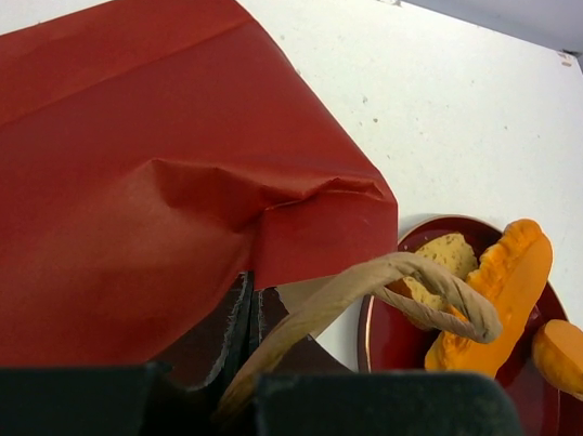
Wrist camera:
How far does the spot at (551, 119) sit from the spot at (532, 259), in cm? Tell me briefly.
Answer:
Measured point to point, the spot at (532, 259) and the spot at (551, 119) are 36.5 cm apart.
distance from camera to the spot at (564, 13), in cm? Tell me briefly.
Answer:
The spot at (564, 13) sits 71.7 cm from the camera.
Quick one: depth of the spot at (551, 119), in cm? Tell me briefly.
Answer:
The distance between the lens and the spot at (551, 119) is 68.8 cm.
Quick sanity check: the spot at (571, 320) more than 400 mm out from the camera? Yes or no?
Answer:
Yes
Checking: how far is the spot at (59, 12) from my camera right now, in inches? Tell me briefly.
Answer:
Seen from the camera, the spot at (59, 12) lies at a depth of 14.3 in.
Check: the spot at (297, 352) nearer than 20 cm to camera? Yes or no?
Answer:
Yes
